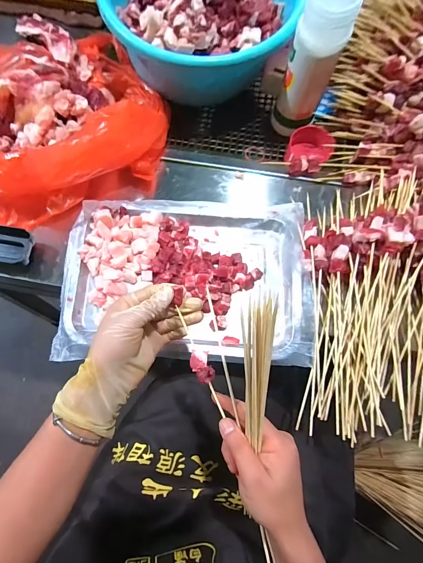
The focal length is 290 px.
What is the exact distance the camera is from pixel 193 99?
50.8cm

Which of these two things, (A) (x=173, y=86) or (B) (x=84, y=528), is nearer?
(B) (x=84, y=528)

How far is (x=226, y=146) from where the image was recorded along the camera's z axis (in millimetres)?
523

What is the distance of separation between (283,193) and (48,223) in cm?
34.7

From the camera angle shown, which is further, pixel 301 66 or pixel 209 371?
pixel 301 66

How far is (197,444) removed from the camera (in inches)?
14.15

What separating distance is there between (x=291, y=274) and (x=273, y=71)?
1.107 feet

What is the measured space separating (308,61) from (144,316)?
1.299ft

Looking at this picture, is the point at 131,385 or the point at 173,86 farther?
the point at 173,86

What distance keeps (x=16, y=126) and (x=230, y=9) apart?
34.0 centimetres

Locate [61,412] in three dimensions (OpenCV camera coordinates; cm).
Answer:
(-13.8, 12.2, 24.0)

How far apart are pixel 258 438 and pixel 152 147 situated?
39.9 cm

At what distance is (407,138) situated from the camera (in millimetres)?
461

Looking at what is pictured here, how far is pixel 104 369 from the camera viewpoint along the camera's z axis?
250 millimetres

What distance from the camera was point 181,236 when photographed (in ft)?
1.393

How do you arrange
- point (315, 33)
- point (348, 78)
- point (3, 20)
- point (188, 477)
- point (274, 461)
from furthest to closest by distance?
point (3, 20)
point (348, 78)
point (315, 33)
point (188, 477)
point (274, 461)

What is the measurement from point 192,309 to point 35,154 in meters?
0.267

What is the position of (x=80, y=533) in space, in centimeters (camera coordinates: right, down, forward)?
(-15.5, 30.2, 28.8)

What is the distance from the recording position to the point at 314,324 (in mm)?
388

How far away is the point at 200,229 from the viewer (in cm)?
44.4

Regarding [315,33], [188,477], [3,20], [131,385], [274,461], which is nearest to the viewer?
[274,461]

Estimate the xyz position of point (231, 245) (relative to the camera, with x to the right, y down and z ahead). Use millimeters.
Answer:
(26, -46, 440)

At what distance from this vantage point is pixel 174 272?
396mm
